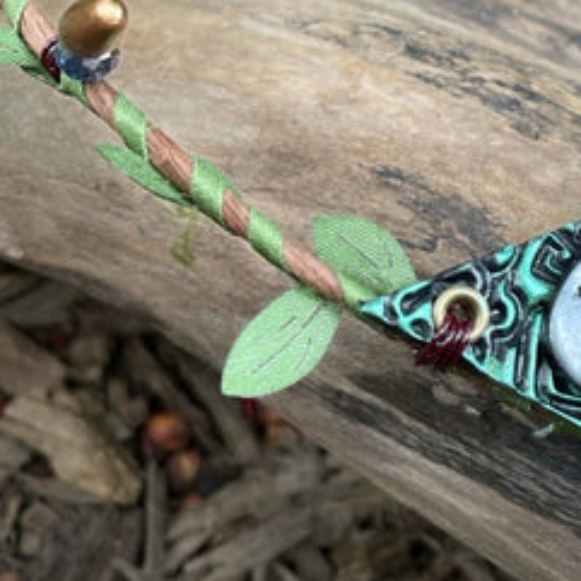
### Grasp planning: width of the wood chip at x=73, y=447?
Approximately 0.010 meters.

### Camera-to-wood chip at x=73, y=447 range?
Approximately 0.297 meters.

